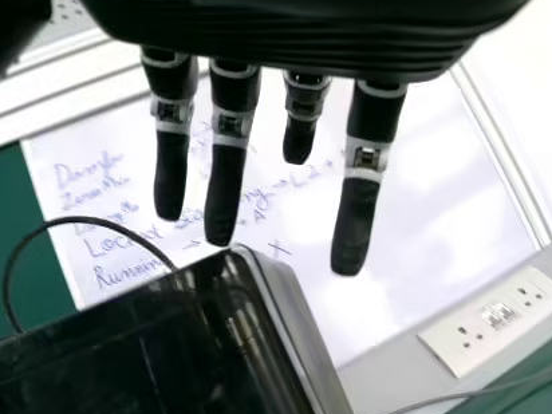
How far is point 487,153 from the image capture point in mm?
906

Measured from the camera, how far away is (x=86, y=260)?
2.341 ft

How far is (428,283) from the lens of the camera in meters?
0.847

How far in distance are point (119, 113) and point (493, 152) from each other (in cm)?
70.1

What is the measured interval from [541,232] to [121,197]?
78.1cm

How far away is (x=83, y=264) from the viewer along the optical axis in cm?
71.2

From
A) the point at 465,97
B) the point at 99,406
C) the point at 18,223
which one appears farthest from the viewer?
the point at 465,97

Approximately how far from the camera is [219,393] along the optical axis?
5.76 inches

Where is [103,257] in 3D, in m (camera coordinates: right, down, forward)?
(-0.261, 0.080, 0.719)

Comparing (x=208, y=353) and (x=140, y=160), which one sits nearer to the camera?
(x=208, y=353)

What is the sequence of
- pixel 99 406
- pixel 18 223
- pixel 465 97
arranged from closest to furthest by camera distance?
1. pixel 99 406
2. pixel 18 223
3. pixel 465 97

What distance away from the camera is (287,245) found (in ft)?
2.524

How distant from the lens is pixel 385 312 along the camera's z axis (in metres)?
0.827

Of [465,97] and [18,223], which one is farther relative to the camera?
[465,97]

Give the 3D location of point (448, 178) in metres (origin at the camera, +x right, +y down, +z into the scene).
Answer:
(0.324, -0.050, 0.890)

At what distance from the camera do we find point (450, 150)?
0.901 metres

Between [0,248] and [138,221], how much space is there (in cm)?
22.5

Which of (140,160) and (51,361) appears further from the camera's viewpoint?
(140,160)

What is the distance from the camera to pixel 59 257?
2.318 ft

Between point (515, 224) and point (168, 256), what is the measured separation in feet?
2.104

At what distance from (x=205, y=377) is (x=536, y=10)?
3.896ft

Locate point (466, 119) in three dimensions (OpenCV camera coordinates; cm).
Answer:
(37.8, -16.7, 91.6)

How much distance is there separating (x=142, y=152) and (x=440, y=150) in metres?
0.542
